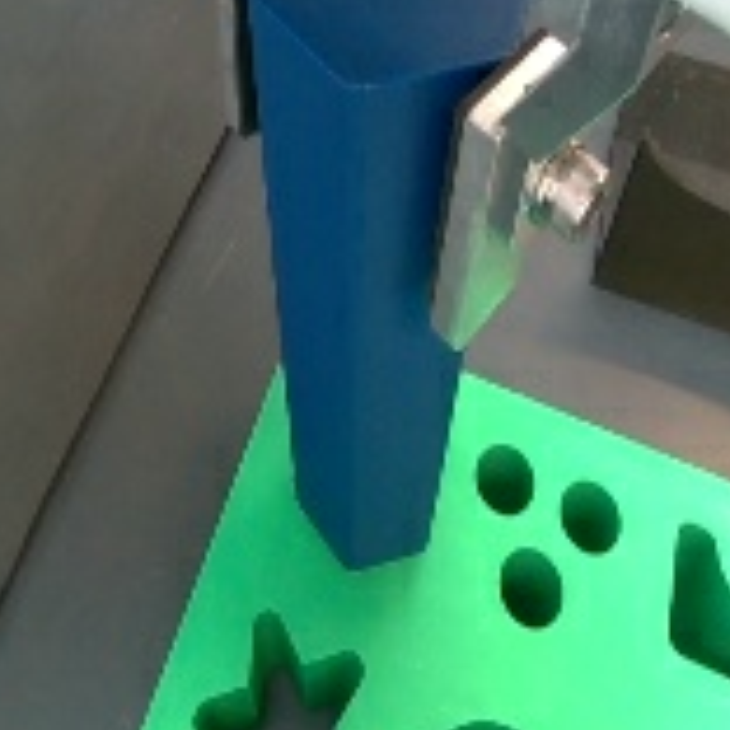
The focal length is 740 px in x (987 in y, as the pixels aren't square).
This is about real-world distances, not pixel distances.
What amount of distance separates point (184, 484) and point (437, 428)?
158mm

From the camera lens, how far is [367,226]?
139mm

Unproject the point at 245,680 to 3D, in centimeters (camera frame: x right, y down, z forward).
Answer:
(-4.0, 7.8, 24.2)

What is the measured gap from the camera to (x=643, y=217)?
34.3 centimetres

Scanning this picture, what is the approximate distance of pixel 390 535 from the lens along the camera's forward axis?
0.786 ft

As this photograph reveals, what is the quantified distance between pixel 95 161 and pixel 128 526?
0.133m

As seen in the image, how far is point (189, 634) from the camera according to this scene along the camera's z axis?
0.810 ft

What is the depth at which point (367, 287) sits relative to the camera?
151mm

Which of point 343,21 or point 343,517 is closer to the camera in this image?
point 343,21

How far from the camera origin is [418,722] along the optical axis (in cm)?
23.9

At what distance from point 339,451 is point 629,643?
122mm

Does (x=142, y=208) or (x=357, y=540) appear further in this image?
(x=142, y=208)

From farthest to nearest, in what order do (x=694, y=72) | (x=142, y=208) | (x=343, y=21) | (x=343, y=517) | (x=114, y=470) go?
(x=694, y=72) → (x=142, y=208) → (x=114, y=470) → (x=343, y=517) → (x=343, y=21)

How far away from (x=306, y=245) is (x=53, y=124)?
0.225 meters

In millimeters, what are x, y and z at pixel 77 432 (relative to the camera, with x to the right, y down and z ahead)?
(-132, 23, 327)

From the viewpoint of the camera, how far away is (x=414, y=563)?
0.261 m

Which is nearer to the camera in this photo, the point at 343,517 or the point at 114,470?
the point at 343,517

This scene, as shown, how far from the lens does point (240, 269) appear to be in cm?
37.5

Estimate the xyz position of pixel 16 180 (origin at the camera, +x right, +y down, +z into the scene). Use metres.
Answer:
(-0.155, -0.062, 0.313)

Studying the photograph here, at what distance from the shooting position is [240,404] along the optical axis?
34.2 centimetres

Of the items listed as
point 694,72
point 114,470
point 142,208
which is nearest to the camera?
point 114,470

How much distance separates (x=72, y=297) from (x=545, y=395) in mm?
223

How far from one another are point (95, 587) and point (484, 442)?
16.6 cm
